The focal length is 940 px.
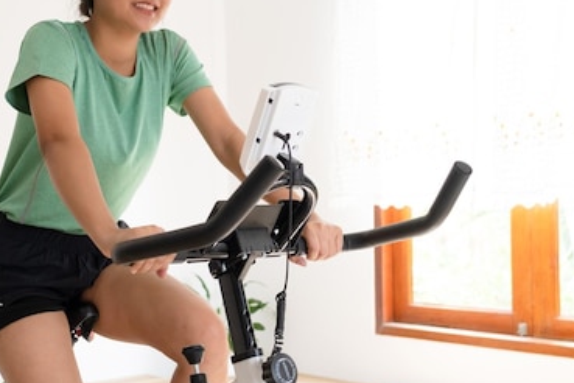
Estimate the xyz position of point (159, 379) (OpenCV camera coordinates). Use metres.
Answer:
(-0.53, 0.78, 3.94)

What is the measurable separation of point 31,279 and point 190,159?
2439mm

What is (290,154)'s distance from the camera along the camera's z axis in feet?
4.52

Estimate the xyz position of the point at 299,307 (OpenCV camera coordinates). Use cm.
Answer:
(5, 48, 395)

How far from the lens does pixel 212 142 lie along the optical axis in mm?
1959

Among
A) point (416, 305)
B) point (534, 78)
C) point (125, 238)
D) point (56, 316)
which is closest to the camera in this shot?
point (125, 238)

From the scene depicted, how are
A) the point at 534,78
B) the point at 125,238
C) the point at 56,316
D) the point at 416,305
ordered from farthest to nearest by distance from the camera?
the point at 416,305, the point at 534,78, the point at 56,316, the point at 125,238

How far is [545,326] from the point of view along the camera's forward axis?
126 inches

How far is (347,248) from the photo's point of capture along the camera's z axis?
1.63 metres

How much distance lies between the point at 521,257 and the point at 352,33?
102 centimetres

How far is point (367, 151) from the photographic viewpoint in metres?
3.47

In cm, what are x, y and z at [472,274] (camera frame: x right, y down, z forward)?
(66, 30, 342)

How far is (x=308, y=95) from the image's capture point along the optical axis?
1.38 meters

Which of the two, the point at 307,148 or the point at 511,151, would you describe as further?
the point at 307,148

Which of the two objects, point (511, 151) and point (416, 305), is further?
point (416, 305)

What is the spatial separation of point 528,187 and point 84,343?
1895 millimetres

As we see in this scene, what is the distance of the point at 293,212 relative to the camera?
1483 millimetres

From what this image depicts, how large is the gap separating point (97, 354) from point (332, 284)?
100cm

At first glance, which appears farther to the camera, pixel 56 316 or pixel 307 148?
pixel 307 148

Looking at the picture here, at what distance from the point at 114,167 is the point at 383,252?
6.44ft

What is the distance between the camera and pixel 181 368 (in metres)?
1.85

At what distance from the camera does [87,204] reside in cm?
150

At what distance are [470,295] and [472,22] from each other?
3.21 ft
